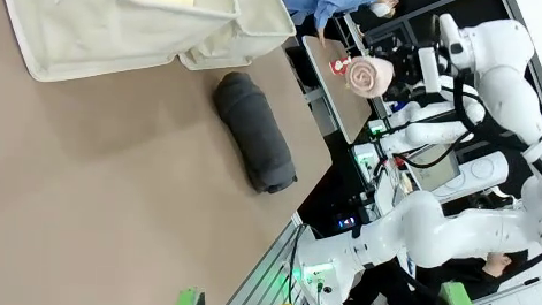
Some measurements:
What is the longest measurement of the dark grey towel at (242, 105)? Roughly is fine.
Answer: I'd say 21 cm.
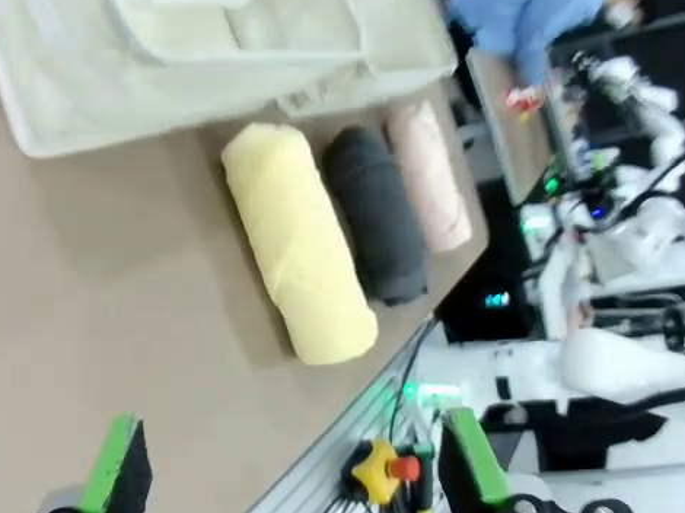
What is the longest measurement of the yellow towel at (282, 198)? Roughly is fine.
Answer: I'd say 22 cm.
